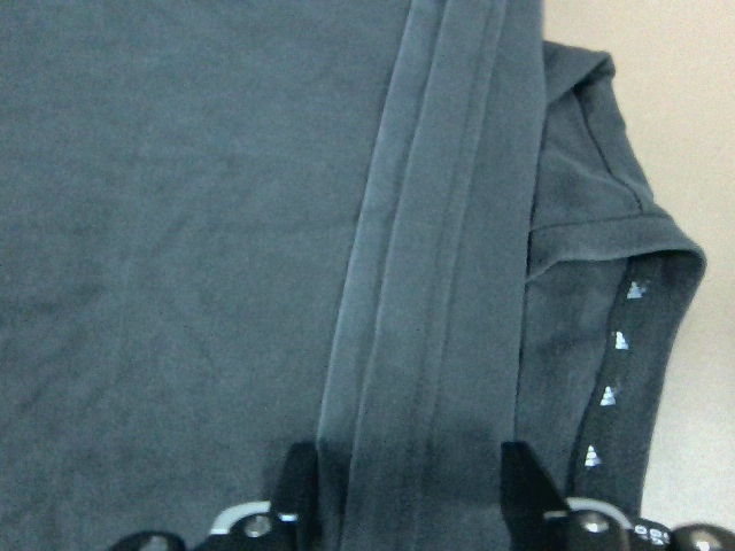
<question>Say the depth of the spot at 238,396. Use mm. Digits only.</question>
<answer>170</answer>
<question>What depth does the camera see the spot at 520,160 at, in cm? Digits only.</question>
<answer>19.7</answer>
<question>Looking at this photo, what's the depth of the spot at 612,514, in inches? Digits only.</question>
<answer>4.3</answer>
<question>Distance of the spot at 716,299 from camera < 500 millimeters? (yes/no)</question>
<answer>Yes.</answer>
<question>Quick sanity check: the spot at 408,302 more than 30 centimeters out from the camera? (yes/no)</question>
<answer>No.</answer>
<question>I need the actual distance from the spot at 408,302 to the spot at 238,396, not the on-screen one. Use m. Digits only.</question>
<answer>0.063</answer>
